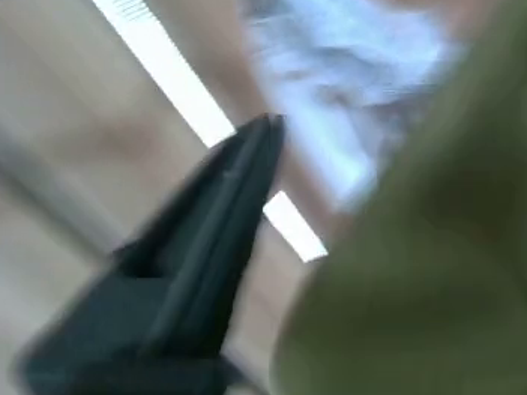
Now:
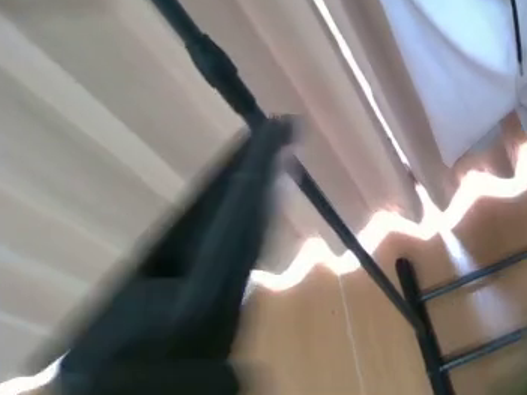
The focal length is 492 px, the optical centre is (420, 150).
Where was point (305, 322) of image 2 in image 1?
out of view
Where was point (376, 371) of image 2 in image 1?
out of view
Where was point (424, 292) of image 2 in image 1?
out of view
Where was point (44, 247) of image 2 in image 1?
out of view
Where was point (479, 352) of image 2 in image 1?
out of view
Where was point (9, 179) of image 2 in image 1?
out of view
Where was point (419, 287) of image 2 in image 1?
out of view
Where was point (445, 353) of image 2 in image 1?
out of view
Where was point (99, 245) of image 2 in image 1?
out of view
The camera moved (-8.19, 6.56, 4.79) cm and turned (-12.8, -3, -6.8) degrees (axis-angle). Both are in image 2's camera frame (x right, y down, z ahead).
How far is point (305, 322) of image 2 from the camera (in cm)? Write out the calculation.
Same point in image 1: out of view, so can't triangulate
Depth by eye: about 126.1 cm
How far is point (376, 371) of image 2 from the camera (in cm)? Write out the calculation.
Same point in image 1: out of view, so can't triangulate
Depth by eye: about 113.5 cm
